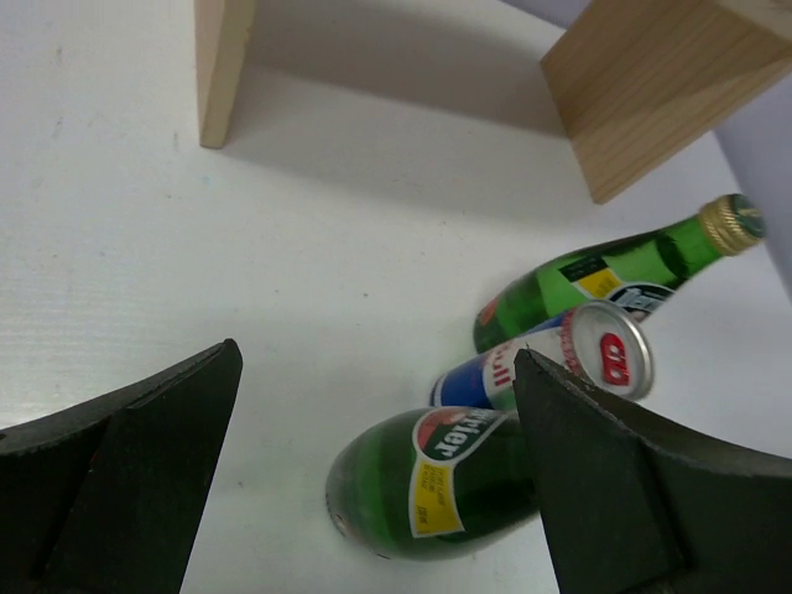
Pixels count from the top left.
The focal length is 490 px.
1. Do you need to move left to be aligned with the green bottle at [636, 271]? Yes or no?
no
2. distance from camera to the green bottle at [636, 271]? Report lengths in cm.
26.0 centimeters
